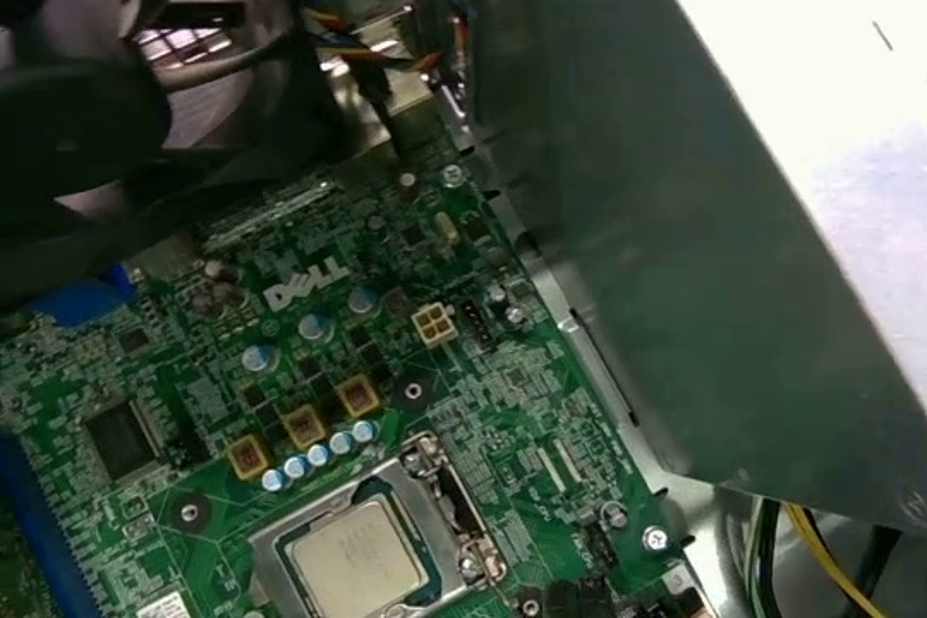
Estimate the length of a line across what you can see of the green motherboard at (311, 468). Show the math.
Real size ~ 15.9 cm
Edge pixels: (89, 586), (562, 335)
Size in pixels = sqrt((562 - 89)**2 + (586 - 335)**2) = 535 px
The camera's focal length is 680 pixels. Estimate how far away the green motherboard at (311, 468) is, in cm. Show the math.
Depth = focal length * real size / size in pixels = 680 * 15.9 / 535 = 20.2 cm
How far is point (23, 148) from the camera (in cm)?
11.3
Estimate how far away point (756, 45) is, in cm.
8.1
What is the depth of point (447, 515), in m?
0.204
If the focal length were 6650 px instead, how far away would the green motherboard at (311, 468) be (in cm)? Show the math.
Depth = focal length * real size / size in pixels = 6650 * 15.9 / 535 = 197.6 cm
